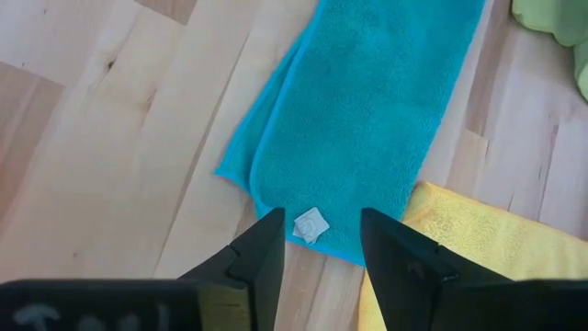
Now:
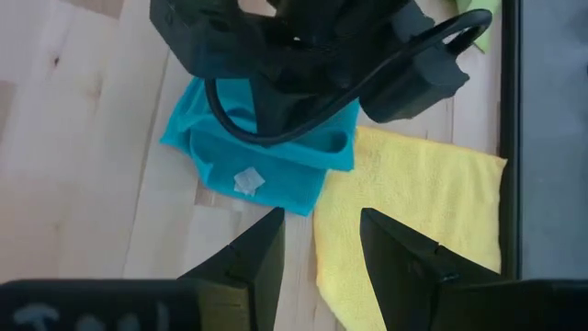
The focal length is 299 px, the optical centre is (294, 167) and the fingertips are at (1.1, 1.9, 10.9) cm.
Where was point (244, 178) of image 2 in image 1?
[306, 221]
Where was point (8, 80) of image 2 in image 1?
[55, 80]
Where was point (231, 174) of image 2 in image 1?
[292, 216]
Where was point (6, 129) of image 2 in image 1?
[44, 134]
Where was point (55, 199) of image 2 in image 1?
[81, 222]
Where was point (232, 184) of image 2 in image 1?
[291, 227]
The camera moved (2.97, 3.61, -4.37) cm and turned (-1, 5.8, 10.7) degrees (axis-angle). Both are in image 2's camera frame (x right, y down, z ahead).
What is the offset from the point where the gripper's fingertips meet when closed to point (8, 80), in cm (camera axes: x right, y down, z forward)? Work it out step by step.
Same point in image 1: (55, 80)
Lens distortion: small
With the camera's turn undone = (55, 80) rotated by (1, -5.8, -10.7) degrees = (-15, 119)
Shift in y = 119 - 80 = 39 px
Pixels from centre = 119 - 167 = -48 px
Depth = (focal length * move down - pixels from centre * move ahead) / shift = (299 * 3.61 - (-48) * (-4.37)) / 39 = (1079.39 - 209.76) / 39 = 869.63 / 39 = 22.3 cm
Right of the camera: about -21.6 cm
Down from the camera: about -6.6 cm
From the fingertips = (right, down, depth) - fingertips = (-21.6, -6.6, 22.3) - (1.1, 1.9, 10.9) = (-22.7, -8.5, 11.4) cm
If I closed now, would that point be between the fingertips? no
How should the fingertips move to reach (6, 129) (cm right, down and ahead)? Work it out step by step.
Same point in image 1: (44, 134)
Lens distortion: small
With the camera's turn undone = (44, 134) rotated by (1, -5.8, -10.7) degrees = (-15, 180)
Shift in y = 180 - 129 = 51 px
Pixels from centre = 180 - 167 = 13 px
Depth = (focal length * move down - pixels from centre * move ahead) / shift = (299 * 3.61 - 13 * (-4.37)) / 51 = (1079.39 - (-56.81)) / 51 = 1136.2 / 51 = 22.3 cm
Right of the camera: about -21.8 cm
Down from the camera: about -2.9 cm
From the fingertips = (right, down, depth) - fingertips = (-21.8, -2.9, 22.3) - (1.1, 1.9, 10.9) = (-22.9, -4.8, 11.4) cm
If I closed now, would that point be between the fingertips? no
